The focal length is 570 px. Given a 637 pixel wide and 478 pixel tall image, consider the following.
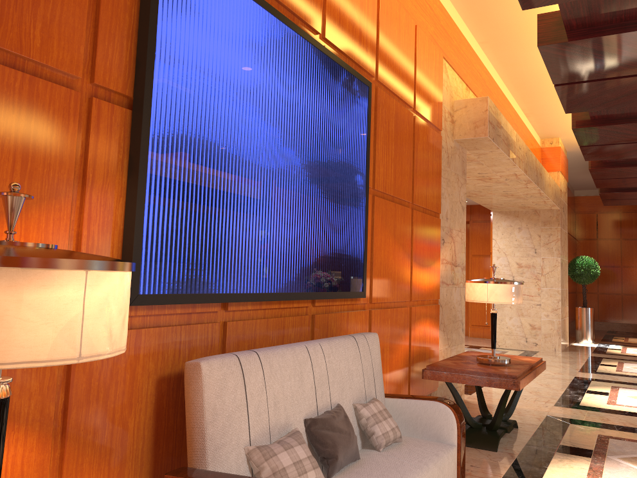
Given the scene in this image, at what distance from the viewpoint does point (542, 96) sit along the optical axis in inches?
347

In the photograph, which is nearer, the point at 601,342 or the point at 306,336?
the point at 306,336

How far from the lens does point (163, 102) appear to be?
7.07 ft

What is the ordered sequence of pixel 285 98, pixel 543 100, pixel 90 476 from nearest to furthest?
pixel 90 476
pixel 285 98
pixel 543 100

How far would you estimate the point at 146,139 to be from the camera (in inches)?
81.5

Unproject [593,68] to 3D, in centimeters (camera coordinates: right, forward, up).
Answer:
(257, 525, 159)

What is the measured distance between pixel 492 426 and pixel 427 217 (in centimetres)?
178

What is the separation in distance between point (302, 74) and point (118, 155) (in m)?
1.33

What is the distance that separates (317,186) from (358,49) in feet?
3.88

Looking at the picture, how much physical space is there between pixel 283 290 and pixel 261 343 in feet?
0.92

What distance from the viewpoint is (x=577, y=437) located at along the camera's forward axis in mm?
4805

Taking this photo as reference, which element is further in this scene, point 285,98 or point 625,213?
point 625,213

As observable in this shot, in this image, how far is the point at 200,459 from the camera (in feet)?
6.72

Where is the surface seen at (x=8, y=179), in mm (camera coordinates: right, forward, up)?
(-916, 1680, 177)

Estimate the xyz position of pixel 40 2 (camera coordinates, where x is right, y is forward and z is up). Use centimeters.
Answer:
(-87, 176, 74)

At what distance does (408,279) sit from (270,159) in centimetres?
218

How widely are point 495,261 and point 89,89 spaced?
10685 mm

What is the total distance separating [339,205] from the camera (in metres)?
3.43

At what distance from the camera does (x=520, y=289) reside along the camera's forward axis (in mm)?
4536

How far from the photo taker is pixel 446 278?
5.67m

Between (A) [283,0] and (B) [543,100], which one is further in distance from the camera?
(B) [543,100]

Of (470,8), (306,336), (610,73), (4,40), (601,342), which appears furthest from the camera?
(601,342)

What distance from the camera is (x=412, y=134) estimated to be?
4.70m
